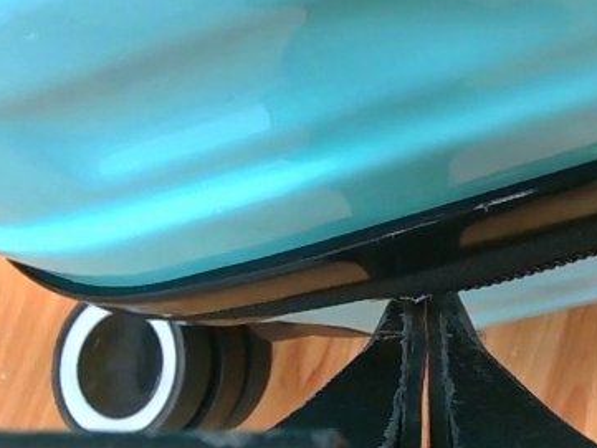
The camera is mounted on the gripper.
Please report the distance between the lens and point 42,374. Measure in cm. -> about 32.2 cm
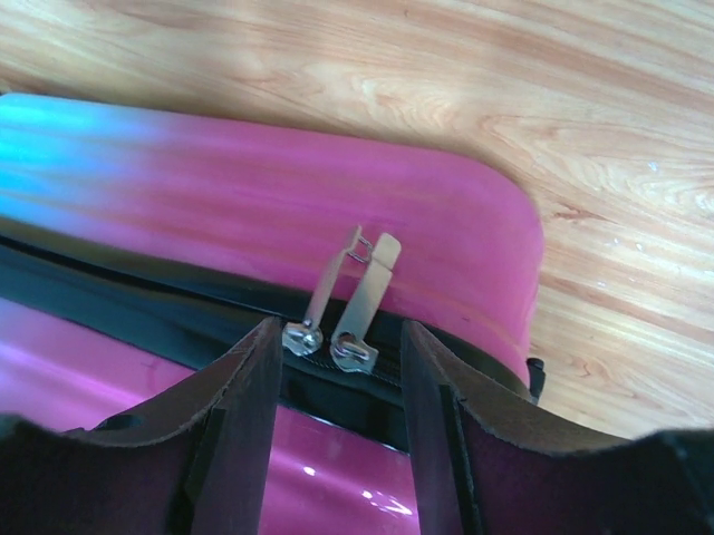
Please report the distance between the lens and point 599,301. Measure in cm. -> about 29.4 cm
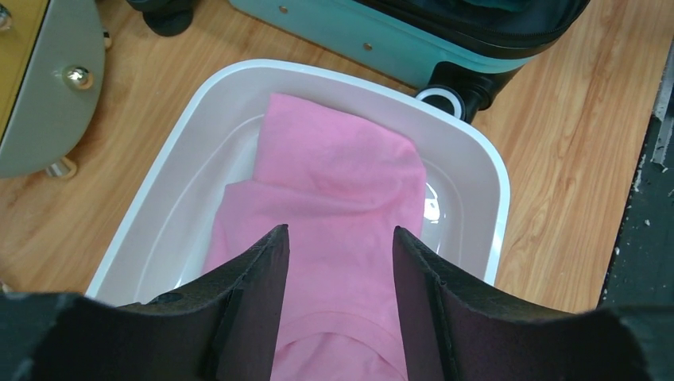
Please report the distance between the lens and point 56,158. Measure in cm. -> about 31.4 cm
